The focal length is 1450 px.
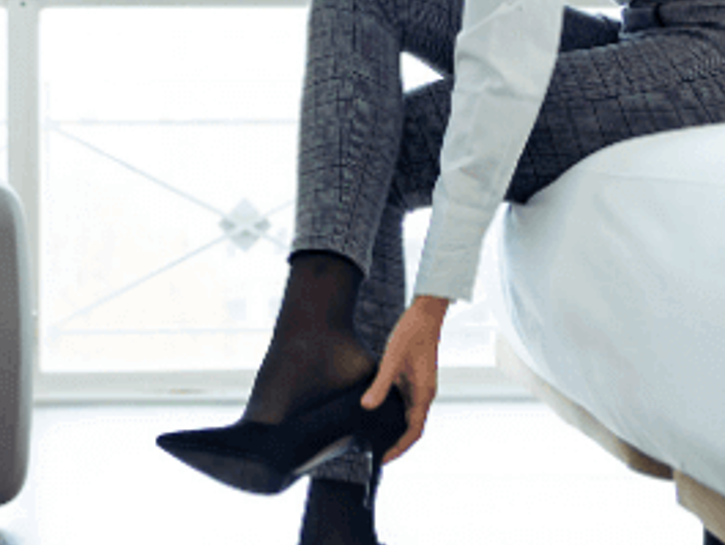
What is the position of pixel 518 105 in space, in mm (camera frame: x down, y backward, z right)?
(-126, -1124, 116)

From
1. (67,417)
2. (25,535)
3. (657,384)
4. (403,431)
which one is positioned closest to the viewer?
(657,384)

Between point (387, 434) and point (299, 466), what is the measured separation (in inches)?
3.2

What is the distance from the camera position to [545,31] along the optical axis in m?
1.13

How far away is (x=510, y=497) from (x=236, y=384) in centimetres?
95

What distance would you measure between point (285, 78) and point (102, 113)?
16.7 inches

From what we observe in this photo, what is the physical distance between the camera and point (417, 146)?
4.28ft

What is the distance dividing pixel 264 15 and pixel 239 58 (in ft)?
0.52

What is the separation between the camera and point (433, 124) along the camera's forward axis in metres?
1.29

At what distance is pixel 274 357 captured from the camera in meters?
1.13

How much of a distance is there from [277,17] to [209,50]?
0.57 feet

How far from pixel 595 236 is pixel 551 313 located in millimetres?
125

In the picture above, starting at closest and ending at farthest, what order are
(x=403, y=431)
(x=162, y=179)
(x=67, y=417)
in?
(x=403, y=431), (x=67, y=417), (x=162, y=179)

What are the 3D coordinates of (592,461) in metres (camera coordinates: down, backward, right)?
(0.31, -2.45, 0.37)

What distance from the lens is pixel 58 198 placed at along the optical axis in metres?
3.24

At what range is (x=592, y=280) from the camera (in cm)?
108

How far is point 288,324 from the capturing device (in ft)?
3.78

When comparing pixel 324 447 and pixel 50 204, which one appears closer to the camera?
pixel 324 447

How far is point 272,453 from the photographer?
3.64 ft

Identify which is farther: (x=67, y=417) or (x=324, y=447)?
(x=67, y=417)

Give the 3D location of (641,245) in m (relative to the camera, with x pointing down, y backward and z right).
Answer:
(-0.02, -1.00, 0.18)

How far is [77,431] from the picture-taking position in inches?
104

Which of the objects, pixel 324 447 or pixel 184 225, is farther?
pixel 184 225
